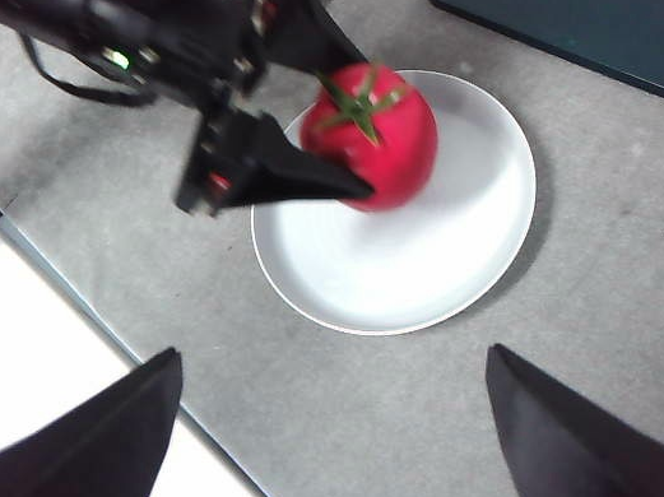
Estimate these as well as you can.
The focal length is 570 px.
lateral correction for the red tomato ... right
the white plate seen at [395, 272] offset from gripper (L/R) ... right: 3.8 cm
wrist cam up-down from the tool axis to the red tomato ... up: 1.5 cm
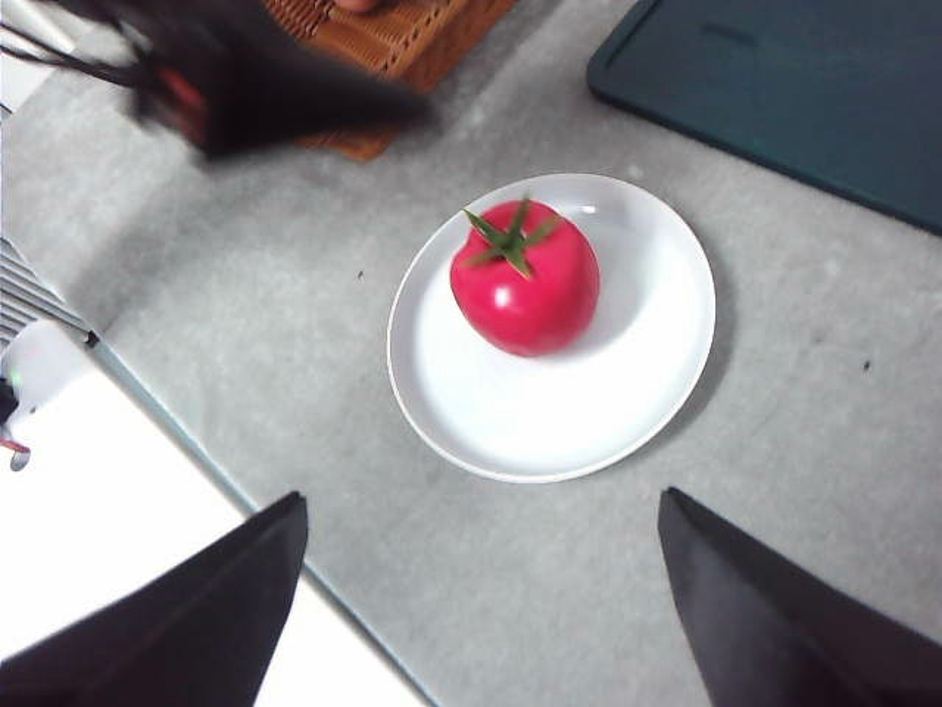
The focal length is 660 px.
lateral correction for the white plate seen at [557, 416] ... right
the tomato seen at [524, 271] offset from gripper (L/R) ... right: 2.0 cm
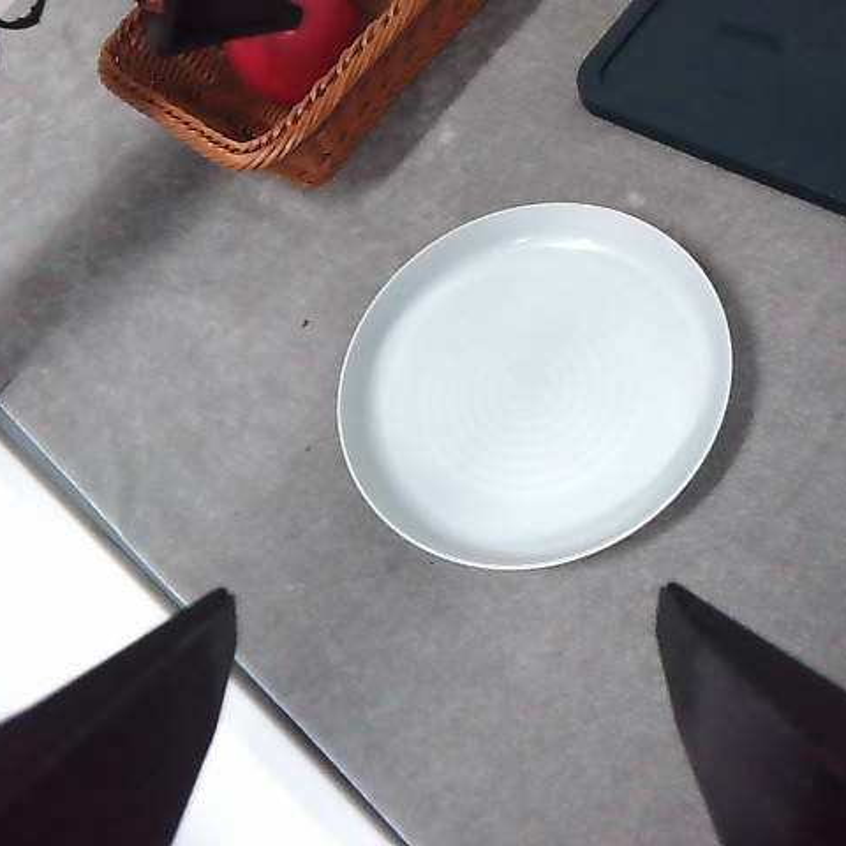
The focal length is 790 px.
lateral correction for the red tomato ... left
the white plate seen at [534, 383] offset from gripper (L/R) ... right: 4.2 cm
